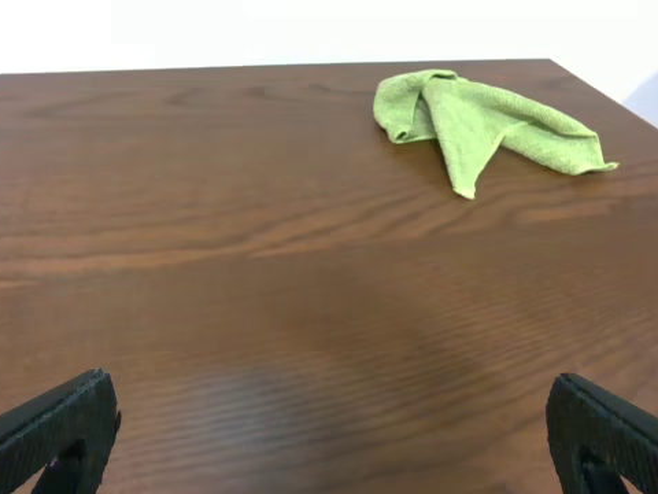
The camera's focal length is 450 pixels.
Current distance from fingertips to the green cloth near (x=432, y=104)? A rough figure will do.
The gap between the jaw tips and the green cloth near (x=432, y=104) is about 39 centimetres.

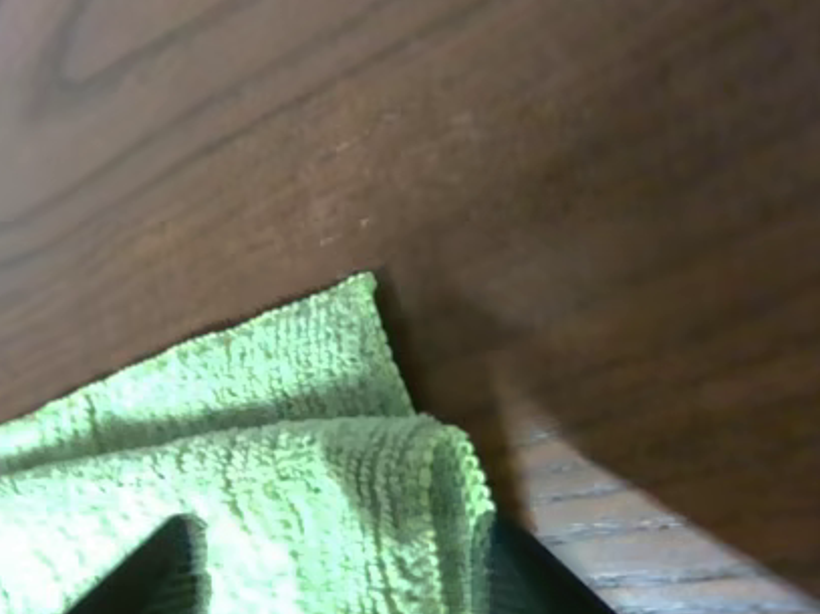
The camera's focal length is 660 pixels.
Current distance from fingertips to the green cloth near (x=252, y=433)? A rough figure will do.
The gap between the jaw tips and the green cloth near (x=252, y=433) is about 4 centimetres.

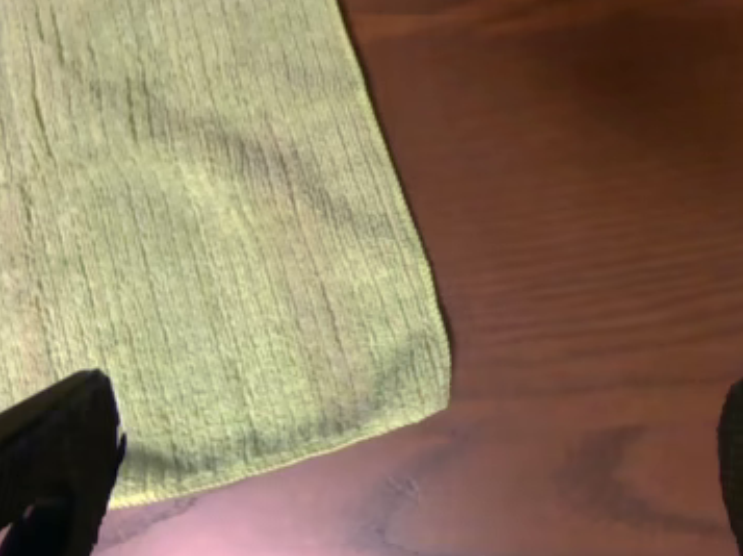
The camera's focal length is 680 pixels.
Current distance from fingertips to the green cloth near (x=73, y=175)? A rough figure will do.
The gap between the jaw tips and the green cloth near (x=73, y=175) is about 27 centimetres.

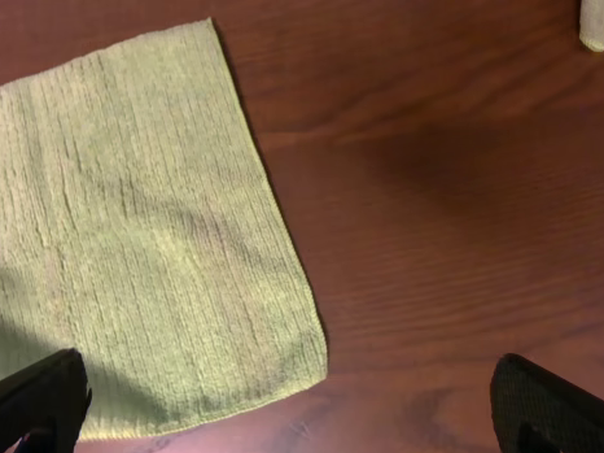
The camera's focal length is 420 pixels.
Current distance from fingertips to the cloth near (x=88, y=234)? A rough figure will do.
The gap between the jaw tips and the cloth near (x=88, y=234) is about 27 centimetres.

